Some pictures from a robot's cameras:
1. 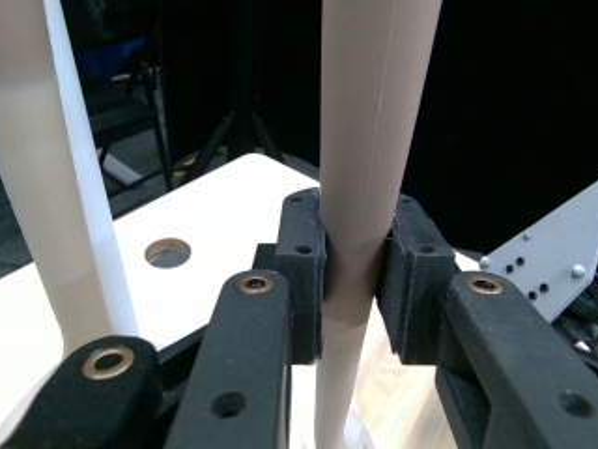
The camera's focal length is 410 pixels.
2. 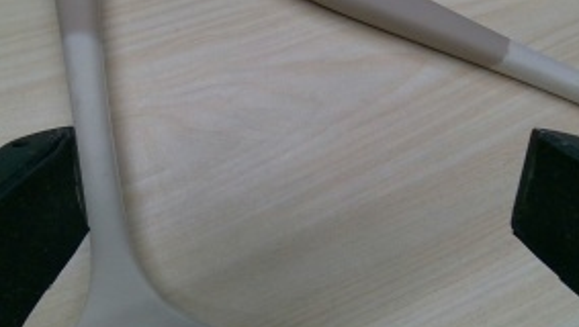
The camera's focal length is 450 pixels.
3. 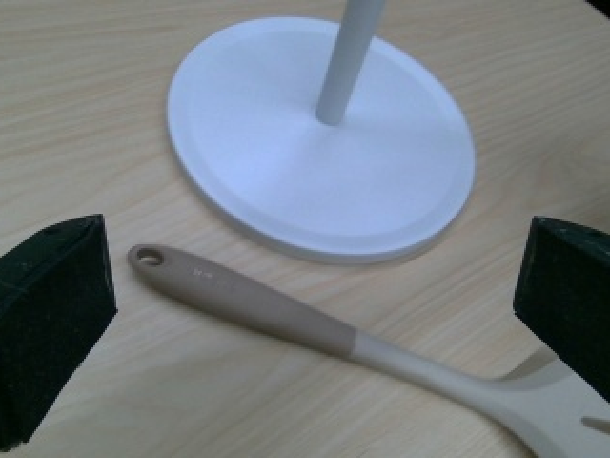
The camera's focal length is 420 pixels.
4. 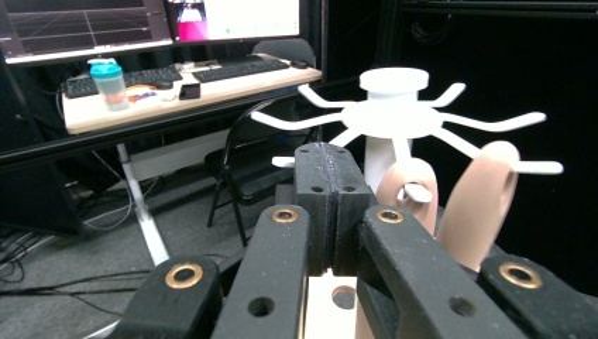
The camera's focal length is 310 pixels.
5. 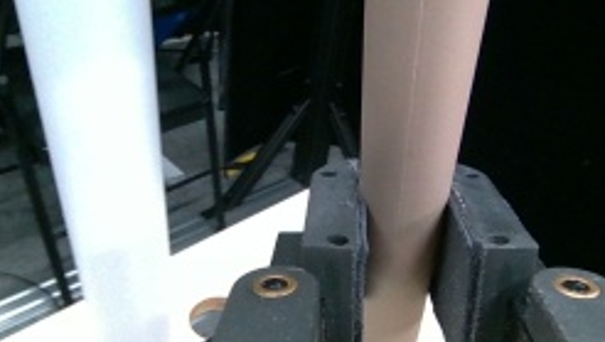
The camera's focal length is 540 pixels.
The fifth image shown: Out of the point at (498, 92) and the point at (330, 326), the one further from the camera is the point at (498, 92).
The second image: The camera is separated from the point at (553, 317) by 0.172 meters.
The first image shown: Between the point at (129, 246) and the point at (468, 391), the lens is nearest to the point at (468, 391).
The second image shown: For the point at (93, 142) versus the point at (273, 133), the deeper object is the point at (273, 133).
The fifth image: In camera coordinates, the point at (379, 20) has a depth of 0.075 meters.
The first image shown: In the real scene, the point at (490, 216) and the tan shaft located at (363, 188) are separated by 1.251 meters, point to point.
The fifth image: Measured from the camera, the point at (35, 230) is 1.438 meters away.
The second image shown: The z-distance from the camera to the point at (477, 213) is 0.184 meters.
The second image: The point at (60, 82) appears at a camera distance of 0.187 meters.
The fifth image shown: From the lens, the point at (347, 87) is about 1.558 meters away.
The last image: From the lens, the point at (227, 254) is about 0.522 meters away.
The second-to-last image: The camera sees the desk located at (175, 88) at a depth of 1.242 meters.
